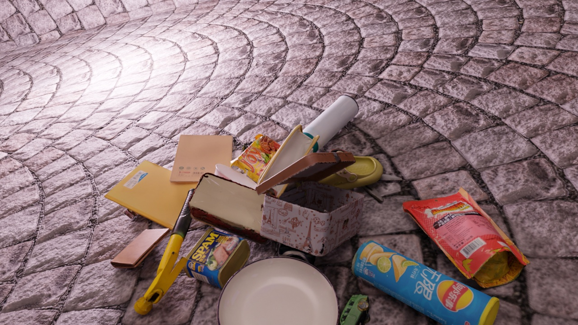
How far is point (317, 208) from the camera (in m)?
0.674
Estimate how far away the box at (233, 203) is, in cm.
81.3
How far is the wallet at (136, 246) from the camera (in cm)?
84.5
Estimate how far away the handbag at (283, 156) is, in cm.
91.0
